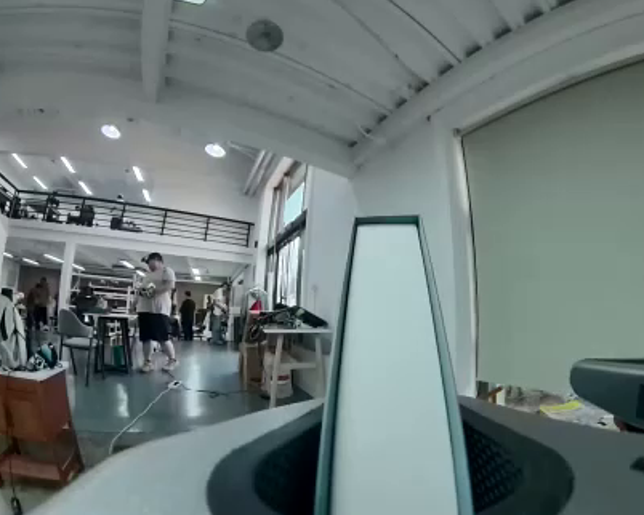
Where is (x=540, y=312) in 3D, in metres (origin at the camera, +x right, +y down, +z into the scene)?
(1.156, 0.285, 0.933)

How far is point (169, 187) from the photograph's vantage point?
19.043 ft

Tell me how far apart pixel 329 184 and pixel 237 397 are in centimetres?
267.9

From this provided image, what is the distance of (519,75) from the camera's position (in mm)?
1016

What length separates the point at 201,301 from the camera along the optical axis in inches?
245.28

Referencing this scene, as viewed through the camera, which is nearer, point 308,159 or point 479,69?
point 479,69

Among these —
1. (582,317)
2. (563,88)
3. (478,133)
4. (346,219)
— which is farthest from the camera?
(346,219)

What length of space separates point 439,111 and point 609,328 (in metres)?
1.823

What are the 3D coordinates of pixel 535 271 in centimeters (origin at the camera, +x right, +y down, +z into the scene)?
(115.9, 5.3, 99.5)

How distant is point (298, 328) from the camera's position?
2253 mm

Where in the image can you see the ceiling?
(354, 0)

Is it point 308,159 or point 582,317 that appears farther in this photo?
point 308,159

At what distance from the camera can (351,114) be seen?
79.20 inches

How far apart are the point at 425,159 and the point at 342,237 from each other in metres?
1.219

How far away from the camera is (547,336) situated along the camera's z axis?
876mm

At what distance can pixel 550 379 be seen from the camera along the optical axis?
31.63 inches

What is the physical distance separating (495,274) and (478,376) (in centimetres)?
67.9

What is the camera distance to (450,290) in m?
1.269
